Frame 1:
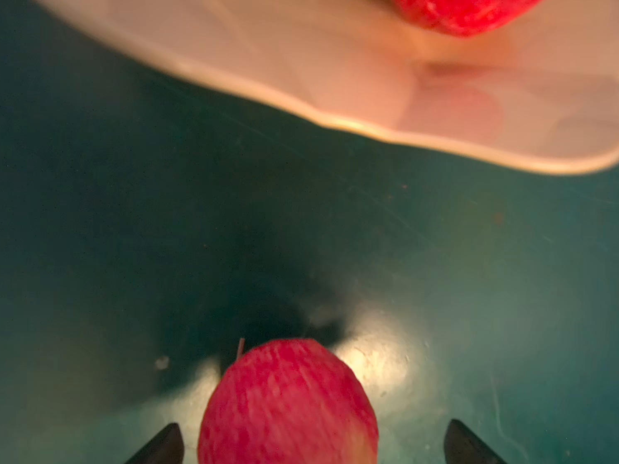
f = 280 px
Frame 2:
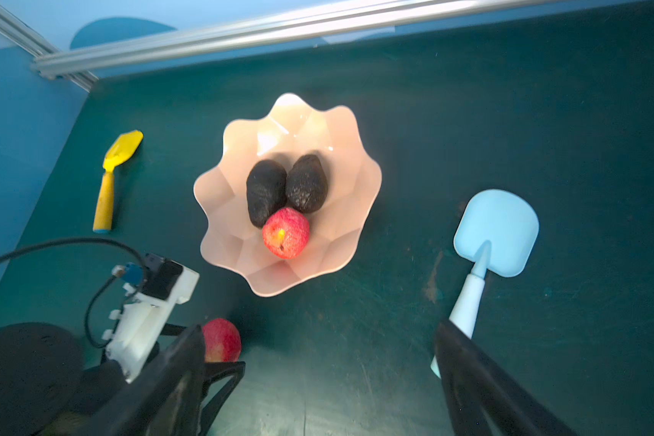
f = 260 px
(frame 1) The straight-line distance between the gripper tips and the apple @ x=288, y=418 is 1.8 centimetres.
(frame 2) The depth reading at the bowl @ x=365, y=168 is 32.2 centimetres.
